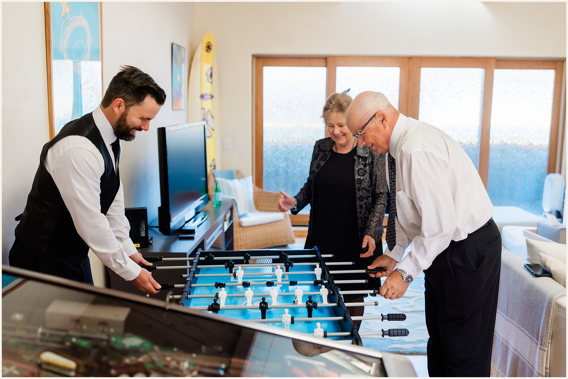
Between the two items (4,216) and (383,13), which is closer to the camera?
(4,216)

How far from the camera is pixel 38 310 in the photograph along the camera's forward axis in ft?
2.78

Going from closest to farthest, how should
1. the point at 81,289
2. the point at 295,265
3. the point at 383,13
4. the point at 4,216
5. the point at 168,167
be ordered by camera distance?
the point at 81,289
the point at 4,216
the point at 295,265
the point at 168,167
the point at 383,13

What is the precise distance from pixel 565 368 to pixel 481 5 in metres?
4.54

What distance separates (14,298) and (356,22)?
497cm

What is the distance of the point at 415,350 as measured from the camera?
2656 mm

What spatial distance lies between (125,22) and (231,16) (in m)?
2.60

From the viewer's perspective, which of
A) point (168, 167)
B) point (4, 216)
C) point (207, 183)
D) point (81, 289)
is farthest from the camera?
point (207, 183)

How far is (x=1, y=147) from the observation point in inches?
60.8

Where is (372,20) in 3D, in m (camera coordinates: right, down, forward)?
(1.06, -2.04, 5.05)

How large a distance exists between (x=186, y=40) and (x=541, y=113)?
175 inches

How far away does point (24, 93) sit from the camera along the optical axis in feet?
5.55

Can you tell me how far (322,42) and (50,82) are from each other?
3.82 metres

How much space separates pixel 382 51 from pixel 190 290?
4.33 m

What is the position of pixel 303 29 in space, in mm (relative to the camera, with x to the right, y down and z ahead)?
(236, -1948, 5086)

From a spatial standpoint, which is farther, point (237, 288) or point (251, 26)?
point (251, 26)

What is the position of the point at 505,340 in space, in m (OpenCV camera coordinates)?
(1.19, 0.81, 2.24)

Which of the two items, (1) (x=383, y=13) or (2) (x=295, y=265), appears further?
(1) (x=383, y=13)

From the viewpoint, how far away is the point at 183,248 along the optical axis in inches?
96.7

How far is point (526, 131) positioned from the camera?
5336 millimetres

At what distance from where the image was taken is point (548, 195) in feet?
16.8

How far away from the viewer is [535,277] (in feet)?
6.82

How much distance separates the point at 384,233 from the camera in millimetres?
5301
